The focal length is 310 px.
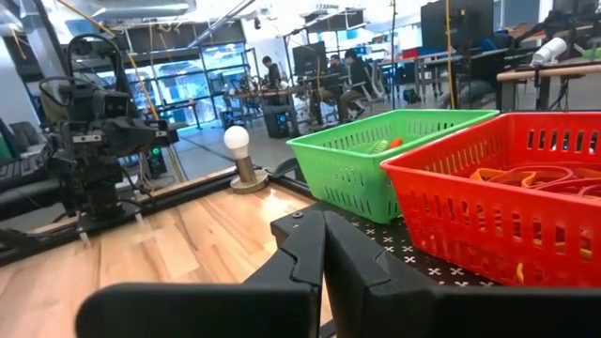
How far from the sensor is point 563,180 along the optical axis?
194mm

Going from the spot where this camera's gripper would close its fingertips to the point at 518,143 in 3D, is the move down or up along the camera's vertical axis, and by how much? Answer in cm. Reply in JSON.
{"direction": "up", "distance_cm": 4.0}

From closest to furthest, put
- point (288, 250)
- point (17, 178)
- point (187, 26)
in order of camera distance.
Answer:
1. point (288, 250)
2. point (17, 178)
3. point (187, 26)

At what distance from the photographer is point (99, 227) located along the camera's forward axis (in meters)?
0.632

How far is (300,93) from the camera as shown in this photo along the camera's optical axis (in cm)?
502.2

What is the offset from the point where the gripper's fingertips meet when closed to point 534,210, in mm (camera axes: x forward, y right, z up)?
(5, 80, 3)

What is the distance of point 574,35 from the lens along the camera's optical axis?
2.129 metres

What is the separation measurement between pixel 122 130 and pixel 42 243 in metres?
0.314

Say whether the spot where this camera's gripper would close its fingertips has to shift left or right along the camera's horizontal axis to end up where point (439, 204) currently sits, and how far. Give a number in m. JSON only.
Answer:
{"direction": "right", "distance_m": 0.060}

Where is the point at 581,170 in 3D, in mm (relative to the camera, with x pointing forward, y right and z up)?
(201, 190, 0)

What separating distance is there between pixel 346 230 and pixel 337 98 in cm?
508.9

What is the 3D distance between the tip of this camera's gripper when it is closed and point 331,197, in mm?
146

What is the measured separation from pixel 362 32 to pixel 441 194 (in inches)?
231.64

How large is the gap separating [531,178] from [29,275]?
0.712 meters

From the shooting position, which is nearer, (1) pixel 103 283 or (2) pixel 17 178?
(1) pixel 103 283

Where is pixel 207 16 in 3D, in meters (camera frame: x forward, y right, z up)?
(5.417, -1.627, 2.769)

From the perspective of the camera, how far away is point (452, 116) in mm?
287

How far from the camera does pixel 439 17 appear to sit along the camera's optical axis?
124.31 inches

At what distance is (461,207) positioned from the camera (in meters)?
0.141

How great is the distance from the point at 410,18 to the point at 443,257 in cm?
537.8

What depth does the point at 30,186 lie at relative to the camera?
0.896 m

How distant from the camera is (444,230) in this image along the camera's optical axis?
15.7cm

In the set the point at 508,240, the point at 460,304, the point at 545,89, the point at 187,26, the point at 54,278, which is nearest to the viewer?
the point at 460,304

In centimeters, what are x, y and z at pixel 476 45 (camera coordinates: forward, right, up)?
(291.5, 173.0, 121.3)

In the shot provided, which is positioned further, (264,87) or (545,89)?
(264,87)

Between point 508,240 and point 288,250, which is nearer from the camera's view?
point 288,250

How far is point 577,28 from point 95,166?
3.027 m
